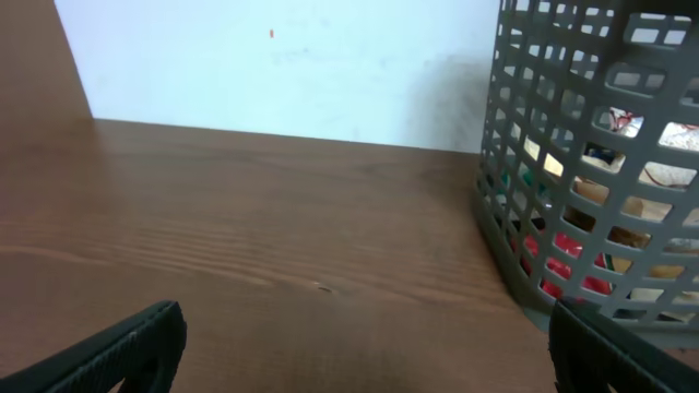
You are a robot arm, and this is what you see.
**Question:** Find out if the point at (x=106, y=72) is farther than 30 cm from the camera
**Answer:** Yes.

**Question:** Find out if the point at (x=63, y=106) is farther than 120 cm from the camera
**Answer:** No.

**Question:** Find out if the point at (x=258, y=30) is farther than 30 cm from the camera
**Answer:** Yes.

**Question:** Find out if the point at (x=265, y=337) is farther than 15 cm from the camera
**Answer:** Yes.

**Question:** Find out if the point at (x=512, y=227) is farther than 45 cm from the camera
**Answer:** No.

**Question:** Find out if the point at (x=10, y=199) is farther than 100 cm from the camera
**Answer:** No.

